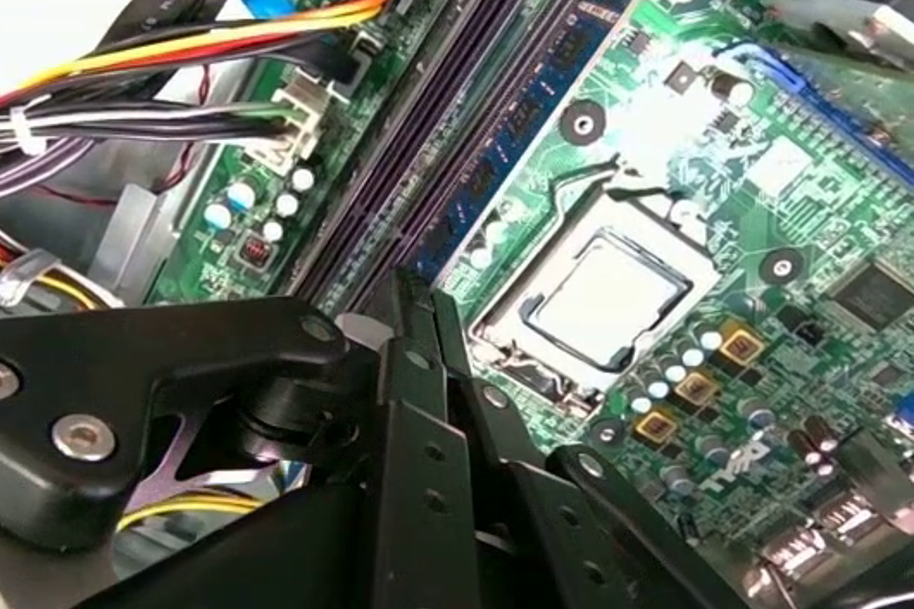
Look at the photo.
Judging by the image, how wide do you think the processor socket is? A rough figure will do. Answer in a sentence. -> It measures about 0.06 m.
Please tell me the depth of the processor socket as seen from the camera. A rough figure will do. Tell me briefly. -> 0.20 m or so.
